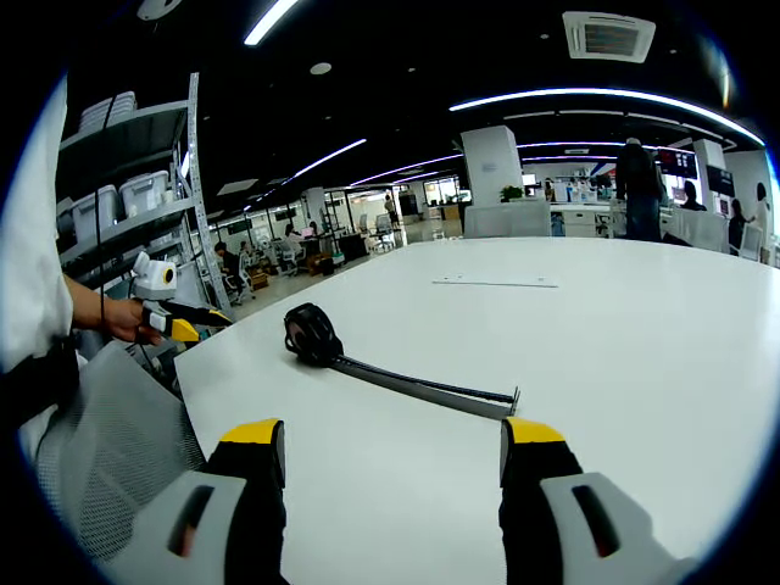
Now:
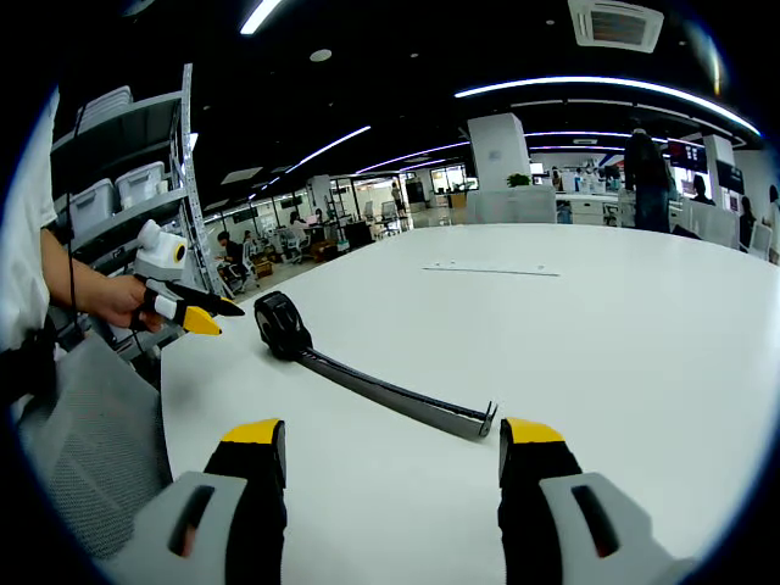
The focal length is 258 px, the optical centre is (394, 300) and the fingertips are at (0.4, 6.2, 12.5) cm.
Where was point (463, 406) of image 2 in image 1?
[491, 392]
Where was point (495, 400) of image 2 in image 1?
[519, 386]
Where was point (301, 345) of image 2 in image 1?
[333, 352]
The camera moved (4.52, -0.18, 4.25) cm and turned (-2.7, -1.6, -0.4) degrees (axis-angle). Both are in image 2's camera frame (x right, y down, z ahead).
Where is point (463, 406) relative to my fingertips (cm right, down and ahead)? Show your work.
Same point in image 1: (491, 392)
Lens distortion: too large to triangulate
Depth ~ 19.6 cm
Right of the camera ~ 5.7 cm
Down from the camera ~ 8.7 cm
From the fingertips = (right, down, depth) - fingertips = (5.7, 8.7, 19.6) - (0.4, 6.2, 12.5) = (5.3, 2.5, 7.1) cm
Between the fingers? no
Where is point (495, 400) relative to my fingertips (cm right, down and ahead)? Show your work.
Same point in image 1: (519, 386)
Lens distortion: too large to triangulate
Depth ~ 19.2 cm
Right of the camera ~ 8.4 cm
Down from the camera ~ 8.3 cm
From the fingertips = (right, down, depth) - fingertips = (8.4, 8.3, 19.2) - (0.4, 6.2, 12.5) = (8.0, 2.1, 6.7) cm
Between the fingers? no
